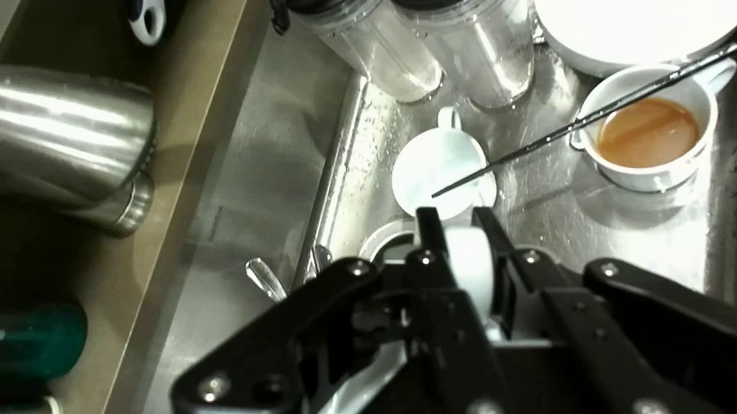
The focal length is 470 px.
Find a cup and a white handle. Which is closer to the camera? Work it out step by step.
Cup: at (442, 156), depth ≈ 42.4 cm
White handle: at (716, 75), depth ≈ 33.5 cm
Depths: 33.5 < 42.4
Closer: white handle
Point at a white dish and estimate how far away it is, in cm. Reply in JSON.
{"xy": [627, 15], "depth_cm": 37.8}
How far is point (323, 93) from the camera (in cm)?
53.9
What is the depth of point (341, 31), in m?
0.401
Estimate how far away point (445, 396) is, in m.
0.074
